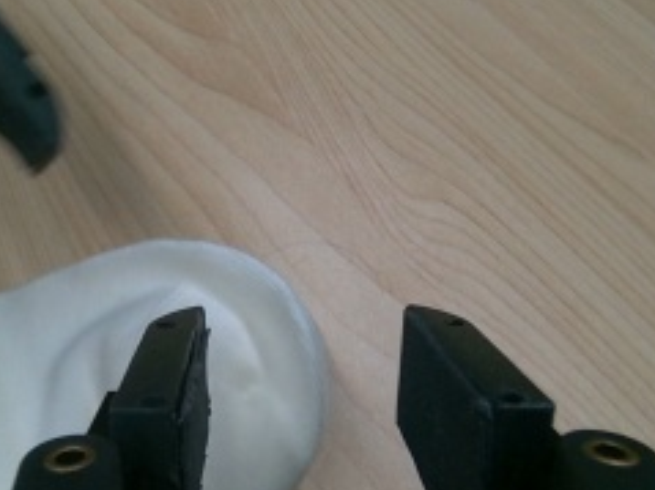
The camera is 14.2 centimeters above the table.
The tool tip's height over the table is 4.2 centimeters.
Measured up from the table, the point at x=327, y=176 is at 0.0 centimeters.
